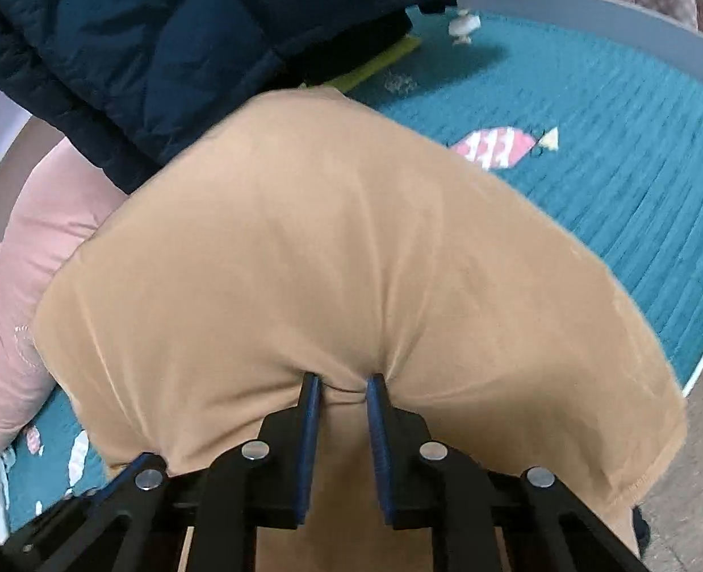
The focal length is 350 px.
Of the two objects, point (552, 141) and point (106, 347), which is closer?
point (106, 347)

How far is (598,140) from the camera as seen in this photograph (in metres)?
0.257

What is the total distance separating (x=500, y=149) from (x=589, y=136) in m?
0.097

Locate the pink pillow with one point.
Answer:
[13,326]

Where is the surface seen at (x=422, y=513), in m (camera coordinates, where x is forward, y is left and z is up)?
(0.060, -0.015, -0.046)

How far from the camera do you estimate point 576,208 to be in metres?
0.239

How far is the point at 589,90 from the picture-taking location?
0.289 meters

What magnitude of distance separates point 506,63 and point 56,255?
67.3cm

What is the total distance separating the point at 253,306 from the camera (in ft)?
0.436

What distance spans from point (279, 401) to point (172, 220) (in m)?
0.102

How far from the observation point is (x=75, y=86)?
184mm

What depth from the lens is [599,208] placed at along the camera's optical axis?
9.05 inches

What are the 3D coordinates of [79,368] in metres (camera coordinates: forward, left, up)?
(0.165, 0.169, -0.050)

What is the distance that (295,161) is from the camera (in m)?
0.137

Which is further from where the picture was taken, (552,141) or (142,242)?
(552,141)

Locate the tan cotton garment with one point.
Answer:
[342,269]

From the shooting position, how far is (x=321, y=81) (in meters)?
0.437

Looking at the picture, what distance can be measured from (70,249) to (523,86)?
0.621 metres

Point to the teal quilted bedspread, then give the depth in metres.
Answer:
(626,183), 0.225 metres

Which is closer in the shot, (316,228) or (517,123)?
(316,228)
